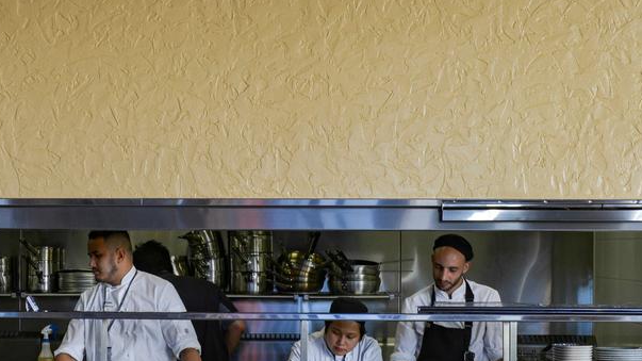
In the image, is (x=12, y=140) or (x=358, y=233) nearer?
(x=12, y=140)

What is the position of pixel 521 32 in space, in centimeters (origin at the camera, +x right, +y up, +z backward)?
(63, 47, -383)

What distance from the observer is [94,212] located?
3816mm

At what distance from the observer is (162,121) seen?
3.75 m

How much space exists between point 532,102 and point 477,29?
0.95 ft

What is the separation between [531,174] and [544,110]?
21 cm

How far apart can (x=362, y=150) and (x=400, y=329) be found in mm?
797

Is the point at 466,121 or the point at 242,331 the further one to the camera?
the point at 242,331

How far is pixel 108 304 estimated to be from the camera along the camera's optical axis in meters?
4.20

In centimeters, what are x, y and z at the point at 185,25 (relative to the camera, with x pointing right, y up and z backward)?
(-43, 50, -377)

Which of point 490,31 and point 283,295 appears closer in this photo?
point 490,31

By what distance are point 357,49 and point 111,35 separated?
0.79m

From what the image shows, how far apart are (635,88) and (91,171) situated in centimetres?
174

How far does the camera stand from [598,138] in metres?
3.83

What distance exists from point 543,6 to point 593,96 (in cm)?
32

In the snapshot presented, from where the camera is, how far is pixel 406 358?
422 cm

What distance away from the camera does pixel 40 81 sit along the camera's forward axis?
3739 millimetres

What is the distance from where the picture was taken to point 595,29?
3847 mm

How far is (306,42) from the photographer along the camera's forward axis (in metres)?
3.79

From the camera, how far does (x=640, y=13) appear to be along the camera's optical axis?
3.85 meters

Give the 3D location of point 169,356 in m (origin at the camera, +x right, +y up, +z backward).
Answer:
(-0.52, -0.61, -4.05)
